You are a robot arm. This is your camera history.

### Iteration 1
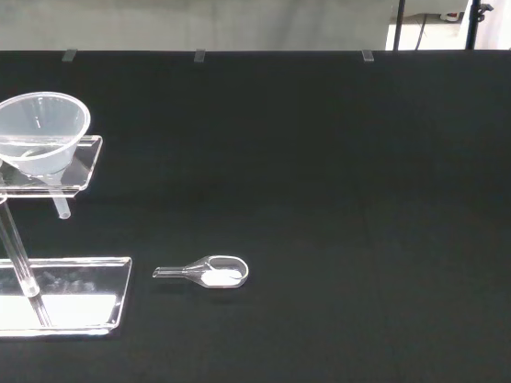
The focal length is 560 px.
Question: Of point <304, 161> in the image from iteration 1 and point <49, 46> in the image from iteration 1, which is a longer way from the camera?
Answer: Point <49, 46> in the image from iteration 1

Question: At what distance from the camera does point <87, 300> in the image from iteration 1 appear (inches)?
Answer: 24.3 inches


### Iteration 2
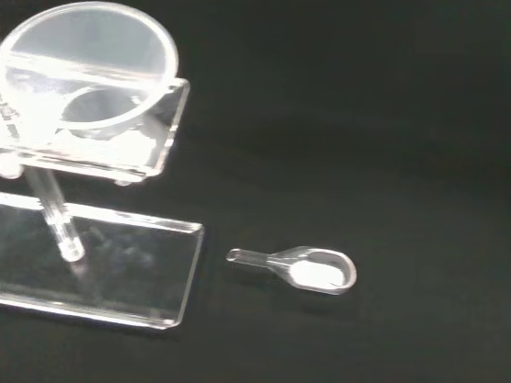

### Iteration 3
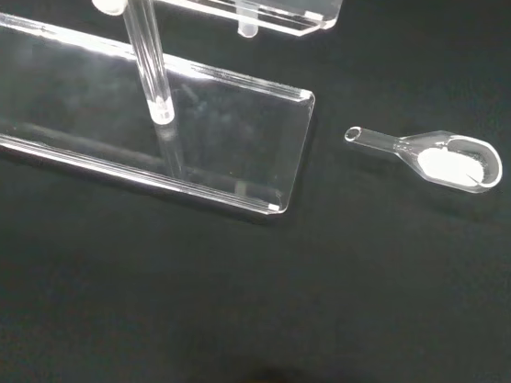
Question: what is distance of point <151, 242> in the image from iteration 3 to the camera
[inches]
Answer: 14.3 inches

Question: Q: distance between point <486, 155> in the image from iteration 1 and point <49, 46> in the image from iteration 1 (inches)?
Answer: 45.4 inches

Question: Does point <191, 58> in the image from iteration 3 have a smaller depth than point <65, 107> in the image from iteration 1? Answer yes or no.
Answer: Yes

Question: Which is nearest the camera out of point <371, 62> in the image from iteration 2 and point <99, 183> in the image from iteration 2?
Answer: Point <99, 183> in the image from iteration 2

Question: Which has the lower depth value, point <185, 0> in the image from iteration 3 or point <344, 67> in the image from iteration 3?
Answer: Point <185, 0> in the image from iteration 3

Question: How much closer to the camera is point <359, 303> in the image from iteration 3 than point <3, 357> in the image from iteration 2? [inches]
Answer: 2.9 inches

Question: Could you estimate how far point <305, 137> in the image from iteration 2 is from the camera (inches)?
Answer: 22.6 inches

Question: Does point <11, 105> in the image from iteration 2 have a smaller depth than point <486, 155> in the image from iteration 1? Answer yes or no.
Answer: Yes

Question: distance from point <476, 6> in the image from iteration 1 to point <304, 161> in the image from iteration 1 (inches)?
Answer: 30.0 inches

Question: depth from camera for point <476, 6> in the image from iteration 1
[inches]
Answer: 50.7 inches

